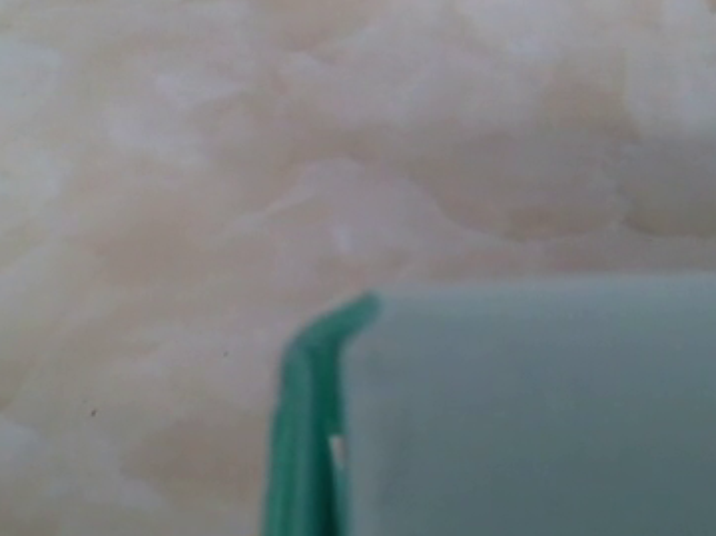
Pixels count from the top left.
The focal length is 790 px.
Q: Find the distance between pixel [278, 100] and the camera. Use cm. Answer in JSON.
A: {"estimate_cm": 17.0}
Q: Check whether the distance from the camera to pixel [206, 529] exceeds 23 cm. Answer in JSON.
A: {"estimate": false}
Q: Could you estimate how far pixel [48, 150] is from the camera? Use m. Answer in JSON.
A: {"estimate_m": 0.165}
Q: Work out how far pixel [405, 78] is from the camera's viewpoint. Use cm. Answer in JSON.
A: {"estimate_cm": 17.2}
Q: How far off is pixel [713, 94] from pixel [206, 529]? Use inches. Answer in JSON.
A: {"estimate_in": 5.3}
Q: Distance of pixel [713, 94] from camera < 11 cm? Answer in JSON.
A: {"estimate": false}
